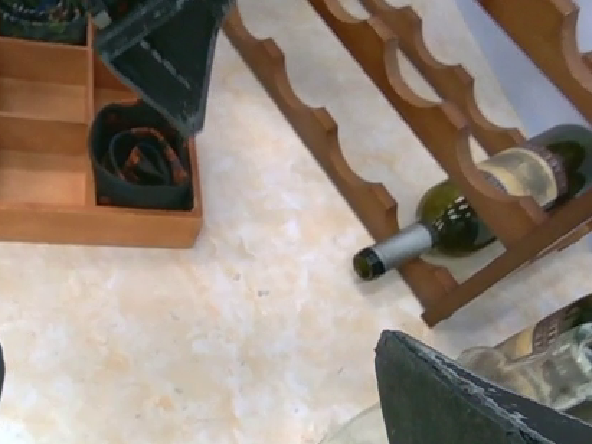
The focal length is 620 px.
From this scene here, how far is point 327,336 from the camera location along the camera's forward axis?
535 millimetres

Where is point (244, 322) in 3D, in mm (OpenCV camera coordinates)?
(-44, 83, 512)

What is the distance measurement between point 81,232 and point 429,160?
1.272 ft

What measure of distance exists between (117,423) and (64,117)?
25.5 centimetres

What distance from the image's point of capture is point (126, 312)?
477 millimetres

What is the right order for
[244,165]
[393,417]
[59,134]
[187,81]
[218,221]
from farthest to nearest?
[244,165]
[218,221]
[59,134]
[187,81]
[393,417]

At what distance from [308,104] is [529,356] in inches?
16.95

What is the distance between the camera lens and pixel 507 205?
1.609 ft

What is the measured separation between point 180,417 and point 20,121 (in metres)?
0.273

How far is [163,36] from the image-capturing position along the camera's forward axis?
0.324 metres

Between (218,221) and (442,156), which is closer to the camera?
(442,156)

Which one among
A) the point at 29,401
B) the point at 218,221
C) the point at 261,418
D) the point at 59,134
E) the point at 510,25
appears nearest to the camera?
the point at 29,401

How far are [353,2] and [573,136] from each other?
0.305m

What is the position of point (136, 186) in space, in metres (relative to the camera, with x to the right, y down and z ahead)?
(-0.122, -0.027, 0.463)

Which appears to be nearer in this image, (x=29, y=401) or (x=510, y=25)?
(x=29, y=401)

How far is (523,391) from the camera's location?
299mm

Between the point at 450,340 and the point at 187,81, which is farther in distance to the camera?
the point at 450,340

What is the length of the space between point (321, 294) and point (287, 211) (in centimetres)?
8.8

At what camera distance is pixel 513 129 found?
71.8 cm

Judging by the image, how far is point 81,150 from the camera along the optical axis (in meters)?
0.528

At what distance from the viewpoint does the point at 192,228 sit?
50.3cm

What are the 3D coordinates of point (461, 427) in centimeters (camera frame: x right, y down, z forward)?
(2.7, 3.4, 10.4)

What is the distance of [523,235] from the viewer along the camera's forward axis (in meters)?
0.487
